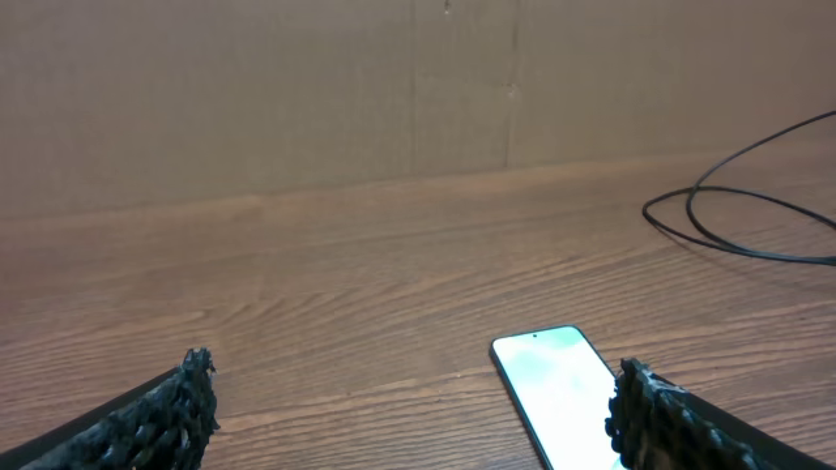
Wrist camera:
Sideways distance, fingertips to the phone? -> 9.8 cm right
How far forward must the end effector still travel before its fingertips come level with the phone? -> 15.1 cm
